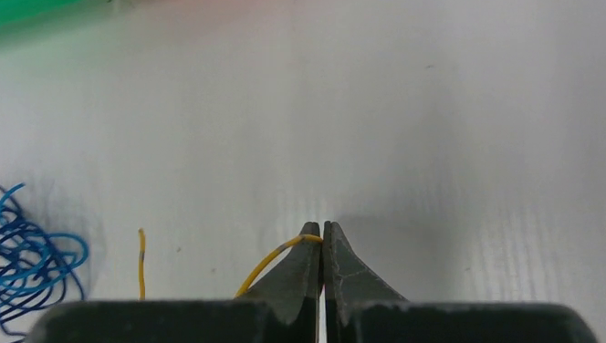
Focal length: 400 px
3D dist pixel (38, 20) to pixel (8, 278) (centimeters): 14.0
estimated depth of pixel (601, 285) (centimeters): 12.9
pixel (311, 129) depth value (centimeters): 17.0
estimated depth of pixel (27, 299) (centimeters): 19.0
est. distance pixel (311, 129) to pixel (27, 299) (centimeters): 15.6
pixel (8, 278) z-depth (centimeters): 19.2
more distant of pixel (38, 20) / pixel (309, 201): pixel (38, 20)
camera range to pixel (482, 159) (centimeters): 14.6
